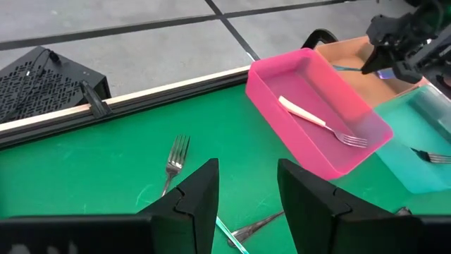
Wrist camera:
1. How far is it, along the gripper's heading, from the fingertips to the thin dark fork at pixel (179, 150), in metres? Number only.
0.235
2. Does the thin dark fork at pixel (179, 150) appear on the right-hand side relative to the gripper?
No.
